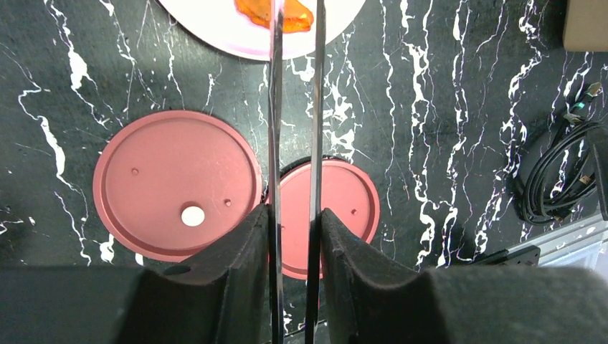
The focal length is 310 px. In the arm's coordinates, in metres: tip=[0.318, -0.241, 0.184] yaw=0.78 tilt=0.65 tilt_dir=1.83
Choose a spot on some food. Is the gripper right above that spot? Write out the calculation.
Food: at (296, 19)
Going straight down, the gripper lands at: (235, 143)
Gap right in the image ≈ 0.056 m
Gap up in the image ≈ 0.106 m
Image right, in the arm's axes = (cos(yaw), sin(yaw)) = (cos(0.78), sin(0.78)) = (0.711, 0.703)
Image up, in the arm's axes = (-sin(yaw), cos(yaw)) = (-0.703, 0.711)
Move = gap right · image right + gap up · image up = 0.056 · (0.711, 0.703) + 0.106 · (-0.703, 0.711) = (-0.035, 0.115) m
New position = tip + move = (0.318, -0.241) + (-0.035, 0.115) = (0.283, -0.126) m
Distance to move = √((-0.035)² + 0.115²) = 0.120 m
Lined up (within 0.02 m)? 0.120 ≥ 0.02, so no
